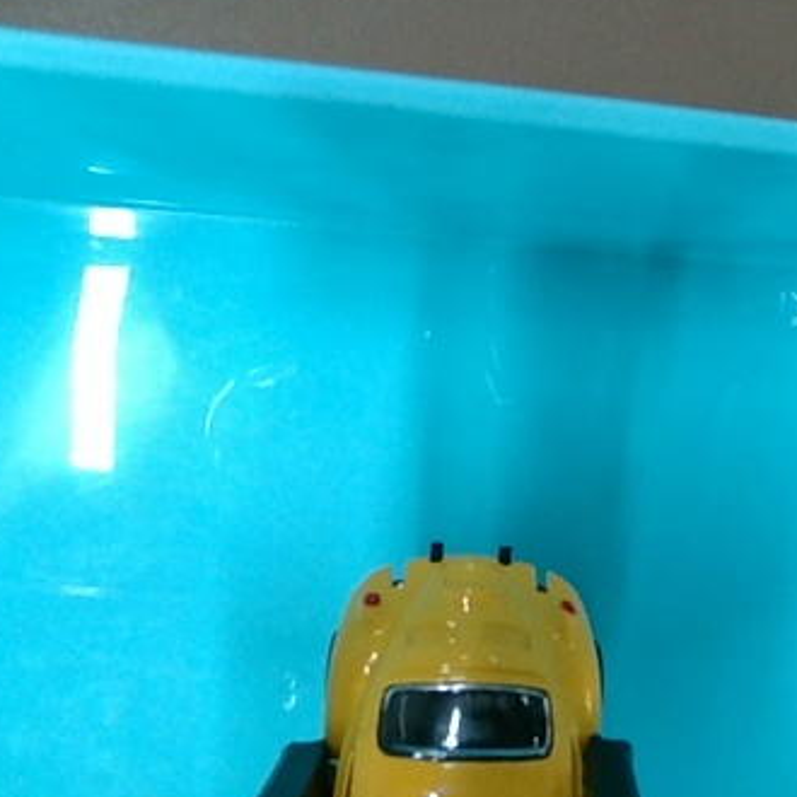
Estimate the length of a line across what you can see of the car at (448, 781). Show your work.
True size: about 3.8 cm
Edges: (335, 779), (586, 785)
Size in pixels = sqrt((586 - 335)^2 + (785 - 779)^2) = 251 px
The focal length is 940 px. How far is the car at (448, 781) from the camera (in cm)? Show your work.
Depth = focal length * true size / size in pixels = 940 * 3.8 / 251 = 14.2 cm
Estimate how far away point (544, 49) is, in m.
0.22
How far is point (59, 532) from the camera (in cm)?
21.5
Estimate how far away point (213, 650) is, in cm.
22.6
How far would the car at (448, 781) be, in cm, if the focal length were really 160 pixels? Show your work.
Depth = focal length * true size / size in pixels = 160 * 3.8 / 251 = 2.4 cm
